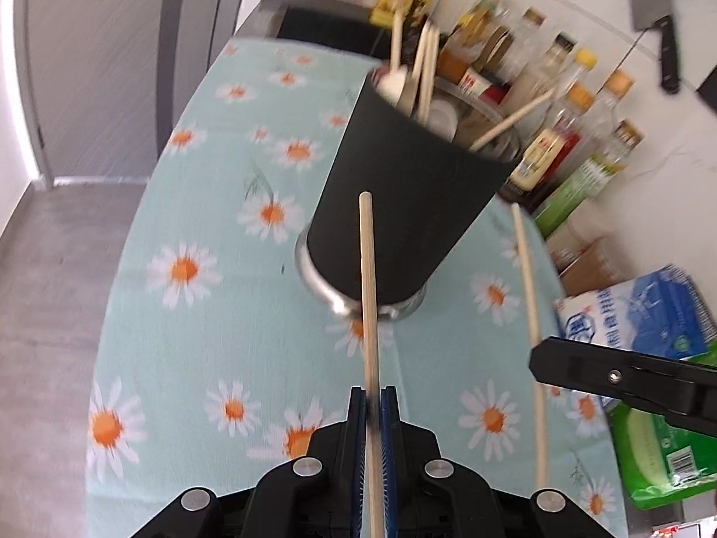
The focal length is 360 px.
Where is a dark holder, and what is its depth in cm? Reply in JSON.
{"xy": [427, 186], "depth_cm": 18.5}
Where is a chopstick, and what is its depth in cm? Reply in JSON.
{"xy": [366, 204], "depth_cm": 14.5}
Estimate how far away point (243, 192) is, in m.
0.312
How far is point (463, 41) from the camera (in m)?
0.534
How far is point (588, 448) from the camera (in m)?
0.301
